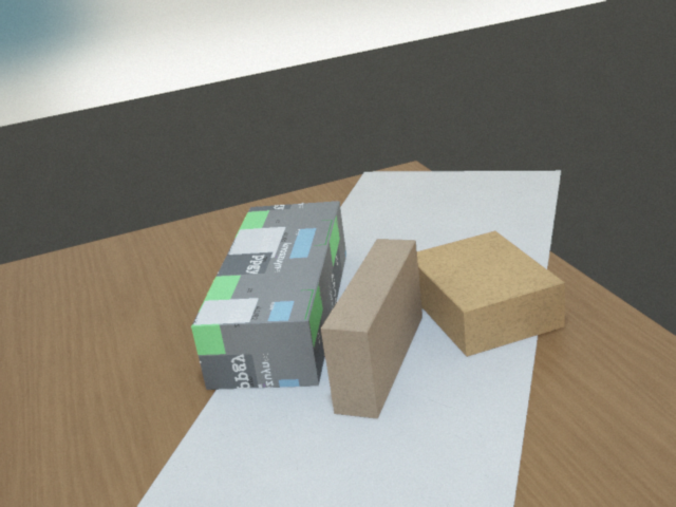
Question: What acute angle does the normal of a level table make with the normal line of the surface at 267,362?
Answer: 90°

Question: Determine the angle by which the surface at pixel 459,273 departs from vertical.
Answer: 90°

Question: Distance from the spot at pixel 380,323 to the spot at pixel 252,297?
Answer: 9.9 cm

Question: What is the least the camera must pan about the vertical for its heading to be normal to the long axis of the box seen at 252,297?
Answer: 84°

